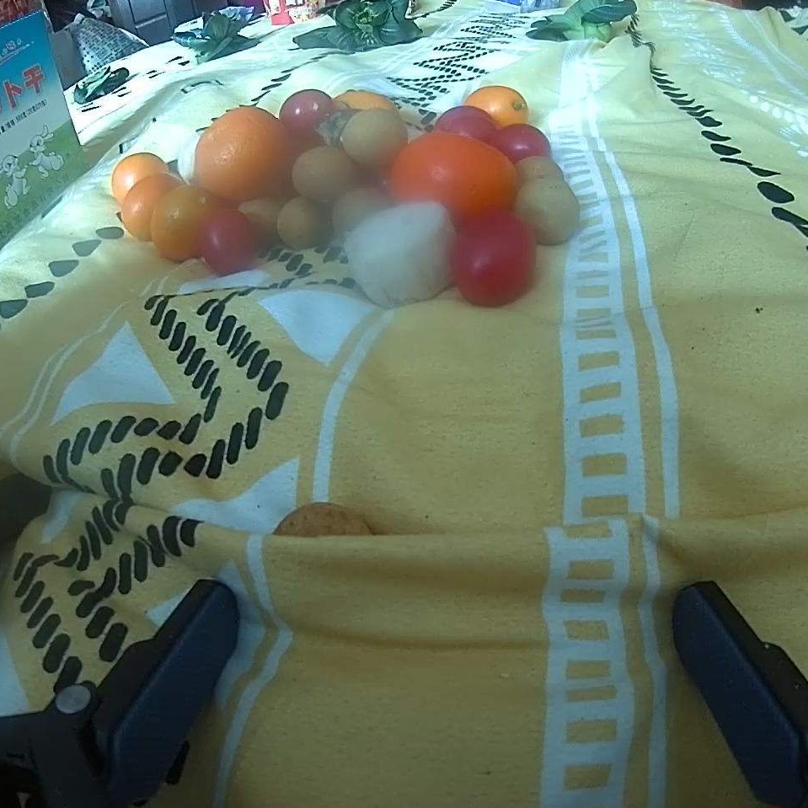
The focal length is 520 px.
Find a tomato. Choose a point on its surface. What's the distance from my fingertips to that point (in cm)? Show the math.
Where the fingertips would meet: at (449, 592), depth ≈ 12.9 cm
Tomato: at (494, 256), depth ≈ 14.4 cm
Ahead = object depth − fingertip depth = 14.4 − 12.9 = 1.5 cm
Right of the fingertips ≈ 1.3 cm
Down from the fingertips ≈ -9.3 cm
Straight-line distance = √(ahead² + right² + down²) = √(1.5² + 1.3² + (-9.3)²) = 9.5 cm
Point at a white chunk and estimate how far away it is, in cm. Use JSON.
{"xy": [403, 251], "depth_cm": 14.9}
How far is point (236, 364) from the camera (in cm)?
13.4
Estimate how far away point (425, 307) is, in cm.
15.4
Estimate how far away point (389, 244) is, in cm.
15.1
